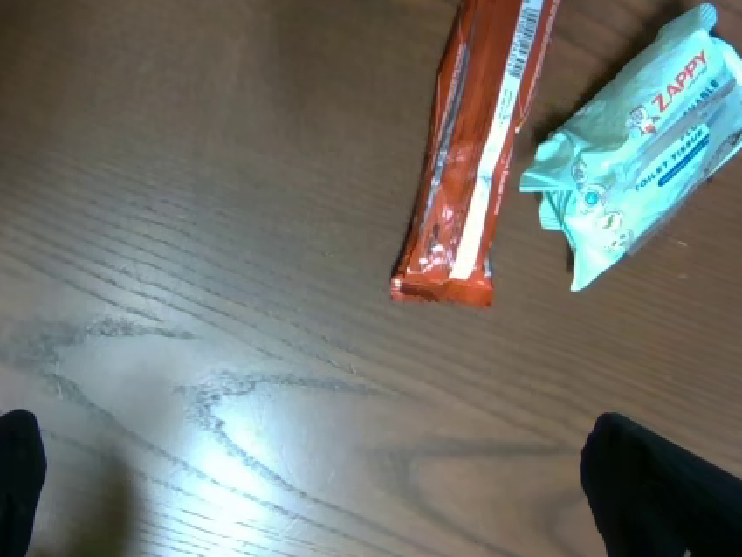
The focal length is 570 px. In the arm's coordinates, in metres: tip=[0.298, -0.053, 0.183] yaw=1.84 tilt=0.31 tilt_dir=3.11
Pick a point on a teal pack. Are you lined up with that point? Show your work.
Teal pack: at (678, 112)
Going straight down, the gripper lands at: (272, 249)
Offset right in the image ≈ 0.175 m
Offset up in the image ≈ 0.067 m
Image right, in the arm's axes = (cos(yaw), sin(yaw)) = (cos(1.84), sin(1.84)) = (-0.266, 0.964)
Image up, in the arm's axes = (-sin(yaw), cos(yaw)) = (-0.964, -0.266)
Move = offset right * image right + offset up * image up = 0.175 * (-0.266, 0.964) + 0.067 * (-0.964, -0.266) = (-0.111, 0.151) m
Target = tip + move = (0.298, -0.053) + (-0.111, 0.151) = (0.187, 0.098) m
Length of the move = sqrt((-0.111)^2 + 0.151^2) = 0.187 m
Lined up (within 0.02 m)? 0.187 >= 0.02, so no
